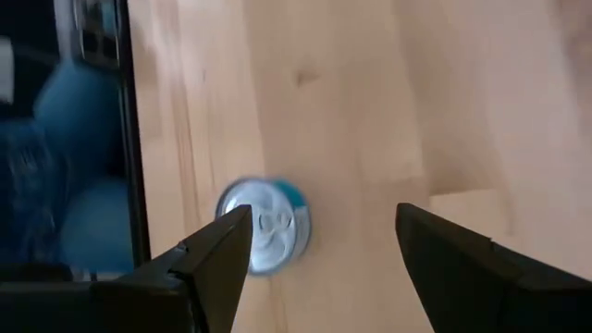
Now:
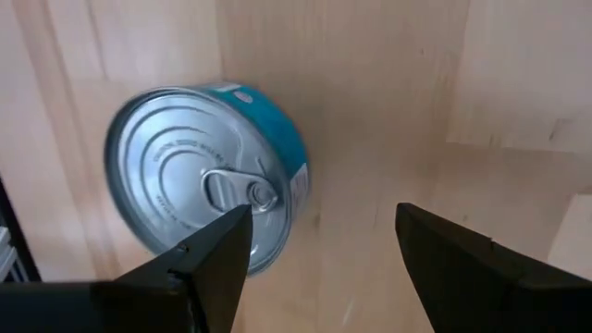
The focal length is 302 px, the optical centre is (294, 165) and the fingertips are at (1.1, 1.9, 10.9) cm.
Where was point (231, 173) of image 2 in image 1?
[270, 213]
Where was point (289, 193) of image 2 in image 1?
[295, 217]
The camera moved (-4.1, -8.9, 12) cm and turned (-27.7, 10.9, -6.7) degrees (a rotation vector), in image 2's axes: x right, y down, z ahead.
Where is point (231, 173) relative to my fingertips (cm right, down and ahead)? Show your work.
Same point in image 1: (270, 213)
Lens distortion: small
Without the rotation = (270, 213) rotated by (27.7, -10.9, 6.7) degrees = (210, 55)
Disparity in y = 55 - 173 = -118 px
Pixels from centre = 55 - 165 = -110 px
Depth = (focal length · move down - pixels from centre · move ahead) / disparity = (302 · (-8.9) - (-110) · 12) / (-118) = (-2687.8 - (-1320)) / (-118) = -1367.8 / (-118) = 11.6 cm
Right of the camera = (x - centre x) · depth / focal length = (231 - 294) · 11.6 / 302 = -2.4 cm
Down from the camera = (y - centre y) · depth / focal length = (173 - 165) · 11.6 / 302 = 0.3 cm
From the fingertips = (right, down, depth) - fingertips = (-2.4, 0.3, 11.6) - (1.1, 1.9, 10.9) = (-3.5, -1.6, 0.7) cm
Would closing now pinch that exact spot? maybe
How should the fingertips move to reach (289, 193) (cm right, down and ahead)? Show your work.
Same point in image 1: (295, 217)
Lens distortion: small
Without the rotation = (295, 217) rotated by (27.7, -10.9, 6.7) degrees = (237, 63)
Disparity in y = 63 - 193 = -130 px
Pixels from centre = 63 - 165 = -102 px
Depth = (focal length · move down - pixels from centre · move ahead) / disparity = (302 · (-8.9) - (-102) · 12) / (-130) = (-2687.8 - (-1224)) / (-130) = -1463.8 / (-130) = 11.3 cm
Right of the camera = (x - centre x) · depth / focal length = (289 - 294) · 11.3 / 302 = -0.2 cm
Down from the camera = (y - centre y) · depth / focal length = (193 - 165) · 11.3 / 302 = 1.0 cm
From the fingertips = (right, down, depth) - fingertips = (-0.2, 1.0, 11.3) - (1.1, 1.9, 10.9) = (-1.3, -0.9, 0.4) cm
Would closing now pinch that exact spot? maybe
